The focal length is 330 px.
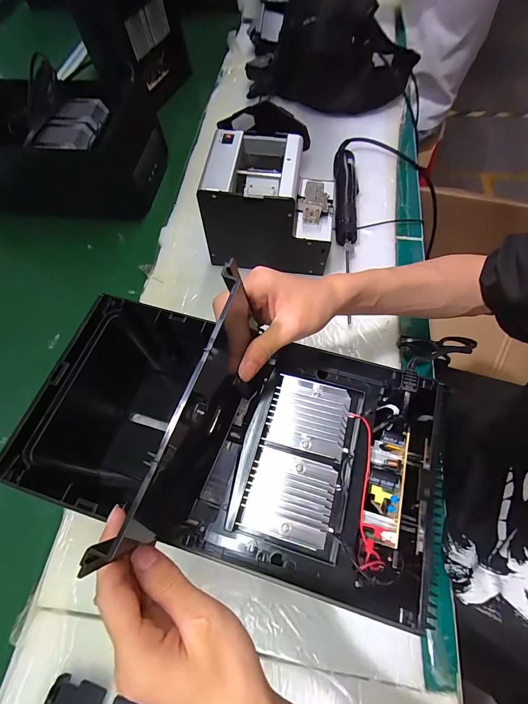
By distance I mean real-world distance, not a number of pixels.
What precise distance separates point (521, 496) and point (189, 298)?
45.5 centimetres

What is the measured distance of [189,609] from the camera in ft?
0.61

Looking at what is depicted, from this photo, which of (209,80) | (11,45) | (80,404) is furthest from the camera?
(11,45)

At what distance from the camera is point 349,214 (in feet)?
1.73

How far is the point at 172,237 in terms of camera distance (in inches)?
21.92

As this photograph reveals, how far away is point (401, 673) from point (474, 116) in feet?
7.85

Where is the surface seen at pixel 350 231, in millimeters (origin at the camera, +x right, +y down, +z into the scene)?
(136, -190, 514)

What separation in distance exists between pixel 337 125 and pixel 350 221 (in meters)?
0.30

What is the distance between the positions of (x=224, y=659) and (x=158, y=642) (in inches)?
1.48

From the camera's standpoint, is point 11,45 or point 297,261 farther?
point 11,45

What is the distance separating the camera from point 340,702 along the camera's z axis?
0.990 ft

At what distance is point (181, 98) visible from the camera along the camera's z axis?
84.1 cm

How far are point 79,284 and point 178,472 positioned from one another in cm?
49.3

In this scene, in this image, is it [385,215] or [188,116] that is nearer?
[385,215]

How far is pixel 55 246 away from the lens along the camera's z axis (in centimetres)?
61.1

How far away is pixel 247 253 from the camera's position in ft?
1.62

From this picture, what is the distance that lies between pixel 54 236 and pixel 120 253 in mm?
132

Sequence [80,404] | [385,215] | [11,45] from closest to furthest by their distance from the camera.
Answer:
[80,404], [385,215], [11,45]

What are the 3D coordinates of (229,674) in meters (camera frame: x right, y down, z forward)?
(-0.019, 0.175, 0.177)

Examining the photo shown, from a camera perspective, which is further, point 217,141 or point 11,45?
point 11,45

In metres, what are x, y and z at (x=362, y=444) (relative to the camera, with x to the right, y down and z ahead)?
(0.093, 0.088, 0.310)

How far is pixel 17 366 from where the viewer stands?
648 mm

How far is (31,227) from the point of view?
0.61 meters
